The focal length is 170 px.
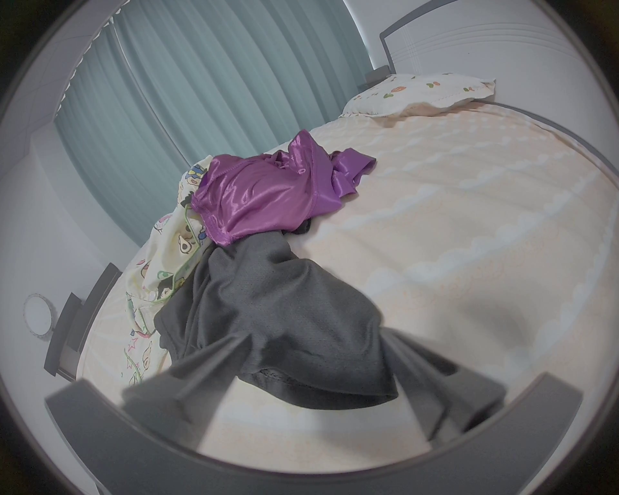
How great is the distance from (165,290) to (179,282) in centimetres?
3.3

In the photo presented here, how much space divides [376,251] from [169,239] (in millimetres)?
230

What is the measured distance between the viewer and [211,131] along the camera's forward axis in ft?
3.503

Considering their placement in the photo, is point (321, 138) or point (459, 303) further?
point (321, 138)

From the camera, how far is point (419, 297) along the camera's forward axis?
0.089 m

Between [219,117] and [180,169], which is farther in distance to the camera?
[180,169]

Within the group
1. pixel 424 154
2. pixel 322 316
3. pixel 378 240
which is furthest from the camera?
pixel 424 154

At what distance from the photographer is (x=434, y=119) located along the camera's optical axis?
0.294m

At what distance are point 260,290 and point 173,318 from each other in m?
0.123

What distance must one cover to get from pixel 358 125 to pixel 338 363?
62.9 centimetres

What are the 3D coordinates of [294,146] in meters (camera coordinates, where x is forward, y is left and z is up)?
(0.213, 0.020, 0.144)

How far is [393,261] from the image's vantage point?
0.373ft

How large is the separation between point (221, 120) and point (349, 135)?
1217mm

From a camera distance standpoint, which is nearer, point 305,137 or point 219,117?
point 305,137

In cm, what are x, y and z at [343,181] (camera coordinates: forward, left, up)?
(18.5, -4.0, 7.8)

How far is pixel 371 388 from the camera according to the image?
0.063 metres

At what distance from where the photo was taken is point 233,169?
169mm

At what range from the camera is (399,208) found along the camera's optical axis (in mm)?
146

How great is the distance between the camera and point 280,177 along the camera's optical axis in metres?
0.159

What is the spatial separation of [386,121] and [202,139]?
1427 mm

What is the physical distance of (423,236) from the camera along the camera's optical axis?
116 millimetres

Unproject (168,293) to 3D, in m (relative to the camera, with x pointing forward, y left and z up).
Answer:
(0.167, 0.176, -0.057)

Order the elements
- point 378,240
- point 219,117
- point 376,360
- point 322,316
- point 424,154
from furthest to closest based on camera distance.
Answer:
point 219,117, point 424,154, point 378,240, point 322,316, point 376,360
